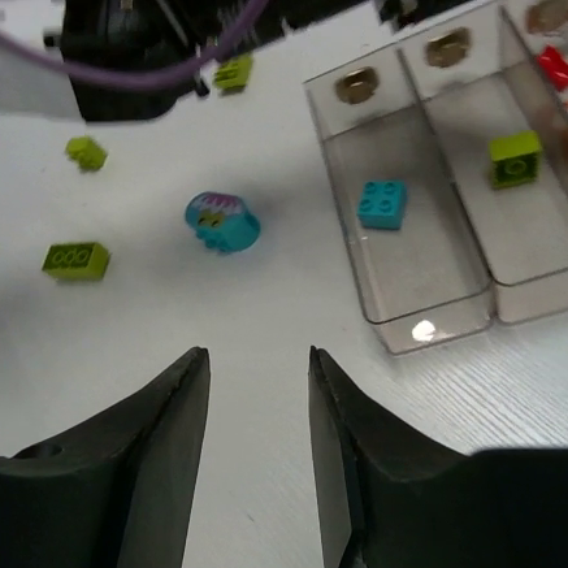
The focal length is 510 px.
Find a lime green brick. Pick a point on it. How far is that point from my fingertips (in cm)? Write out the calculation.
Where the fingertips would meet: pixel (258, 360), depth ≈ 14.9 cm
Lime green brick: pixel (76, 260), depth ≈ 50.5 cm
Ahead = object depth − fingertip depth = 50.5 − 14.9 = 35.6 cm
Right of the fingertips ≈ -19.6 cm
Down from the fingertips ≈ -6.0 cm
Distance = √(ahead² + right² + down²) = √(35.6² + (-19.6)² + (-6.0)²) = 41.1 cm
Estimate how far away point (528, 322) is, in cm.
33.6
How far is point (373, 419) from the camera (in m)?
0.093
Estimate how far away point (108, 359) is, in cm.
46.1
